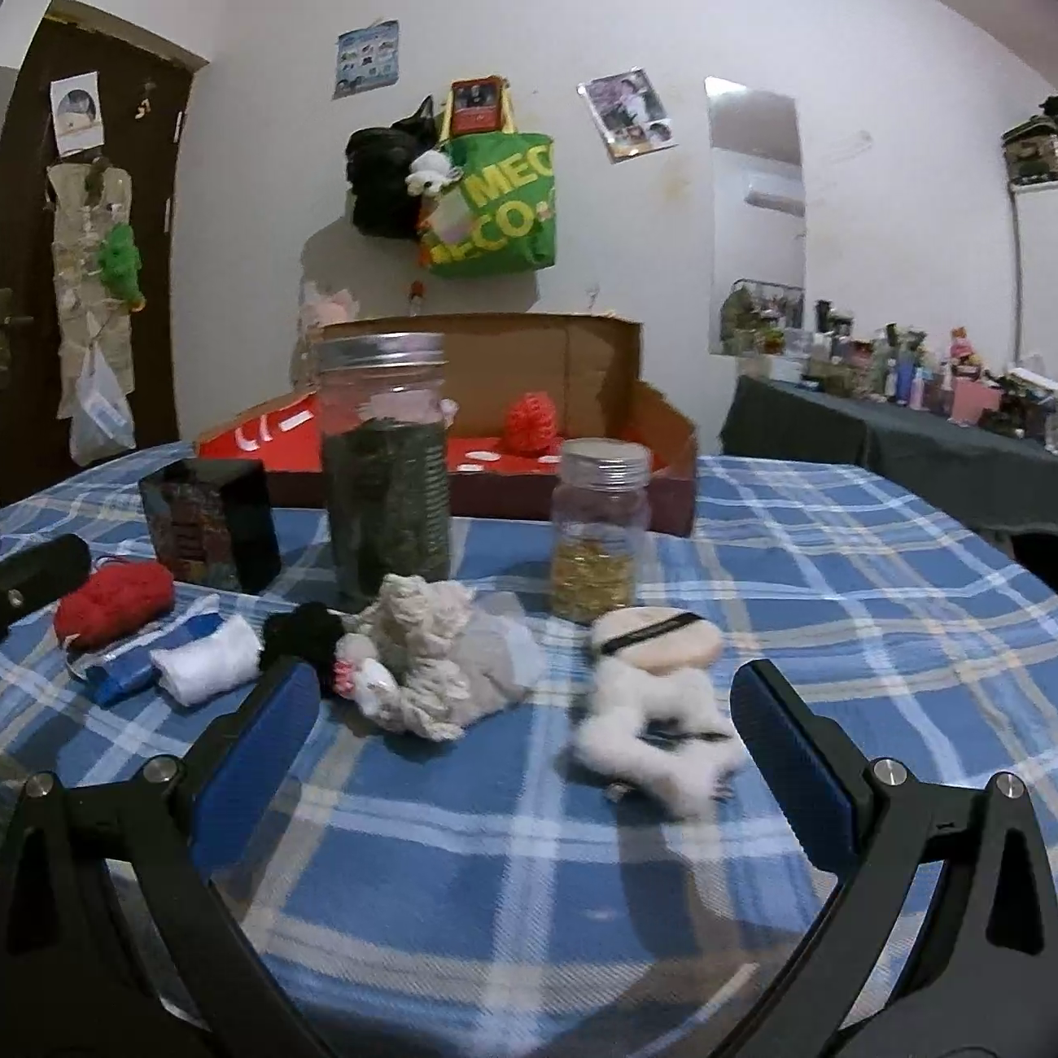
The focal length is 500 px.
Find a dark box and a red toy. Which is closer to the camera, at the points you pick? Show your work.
Dark box: at (207, 509), depth ~ 21.5 cm
Red toy: at (532, 420), depth ~ 47.8 cm
Comparison: 21.5 < 47.8
Closer to the camera: dark box
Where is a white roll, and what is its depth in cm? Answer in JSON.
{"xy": [216, 662], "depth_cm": 16.2}
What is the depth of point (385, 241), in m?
1.249
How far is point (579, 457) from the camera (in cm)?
20.7
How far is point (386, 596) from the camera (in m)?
0.166
